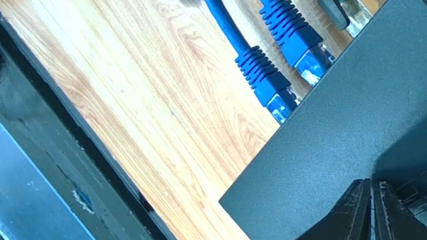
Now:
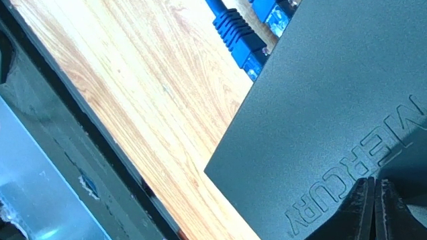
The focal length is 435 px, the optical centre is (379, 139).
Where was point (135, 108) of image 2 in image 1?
[138, 129]
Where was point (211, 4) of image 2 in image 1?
[234, 42]
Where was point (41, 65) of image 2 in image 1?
[33, 78]
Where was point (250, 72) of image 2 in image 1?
[275, 112]
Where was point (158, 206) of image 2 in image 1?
[158, 221]
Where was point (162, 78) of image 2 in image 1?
[170, 102]
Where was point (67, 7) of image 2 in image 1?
[66, 24]
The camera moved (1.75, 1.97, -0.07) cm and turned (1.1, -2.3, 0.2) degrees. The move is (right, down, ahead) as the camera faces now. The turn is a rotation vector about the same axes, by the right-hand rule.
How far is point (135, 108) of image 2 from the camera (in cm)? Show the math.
In image 1: (138, 129)
Lens distortion: small
With the camera's turn undone = (138, 129) rotated by (-1.1, 2.3, -0.2) degrees = (160, 138)
Parallax in y = 138 - 108 = 30 px
Pixels from centre = 138 - 139 = -1 px
Depth = (focal length * move down - pixels from centre * move ahead) / parallax = (435 * 1.97 - (-1) * (-0.07)) / 30 = (856.95 - 0.07) / 30 = 856.88 / 30 = 28.6 cm
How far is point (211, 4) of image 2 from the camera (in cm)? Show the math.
In image 1: (234, 42)
Lens distortion: small
With the camera's turn undone = (234, 42) rotated by (-1.1, 2.3, -0.2) degrees = (253, 52)
Parallax in y = 52 - 4 = 48 px
Pixels from centre = 52 - 139 = -87 px
Depth = (focal length * move down - pixels from centre * move ahead) / parallax = (435 * 1.97 - (-87) * (-0.07)) / 48 = (856.95 - 6.09) / 48 = 850.86 / 48 = 17.7 cm
